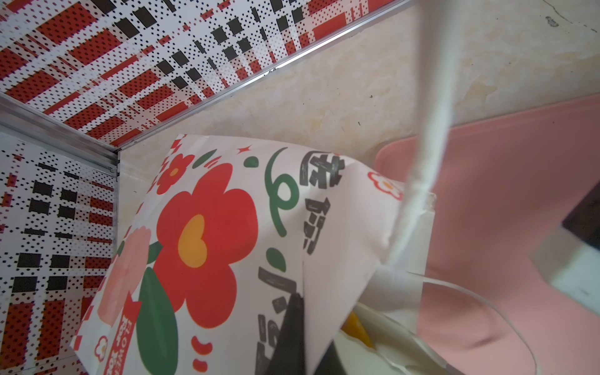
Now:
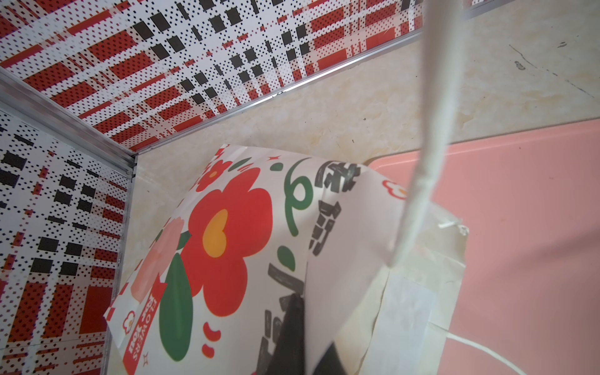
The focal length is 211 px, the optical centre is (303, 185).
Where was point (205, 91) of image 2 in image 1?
[187, 73]
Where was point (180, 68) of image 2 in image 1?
[154, 48]
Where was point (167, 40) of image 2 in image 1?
[133, 13]
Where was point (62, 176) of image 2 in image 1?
[35, 182]
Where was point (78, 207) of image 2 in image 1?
[59, 215]
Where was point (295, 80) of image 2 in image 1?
[289, 53]
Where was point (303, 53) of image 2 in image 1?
[296, 21]
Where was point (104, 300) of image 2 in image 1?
hidden
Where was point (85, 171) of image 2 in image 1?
[62, 173]
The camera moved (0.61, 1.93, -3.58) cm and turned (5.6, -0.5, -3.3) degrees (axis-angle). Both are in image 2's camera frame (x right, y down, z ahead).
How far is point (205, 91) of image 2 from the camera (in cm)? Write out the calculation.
Same point in image 1: (187, 73)
Lens distortion: small, but non-square pixels can throw off triangulation
Depth by eye ≈ 44.8 cm
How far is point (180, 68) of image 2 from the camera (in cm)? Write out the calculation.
Same point in image 1: (154, 48)
Lens distortion: small, but non-square pixels can throw off triangulation
Depth by eye ≈ 39.8 cm
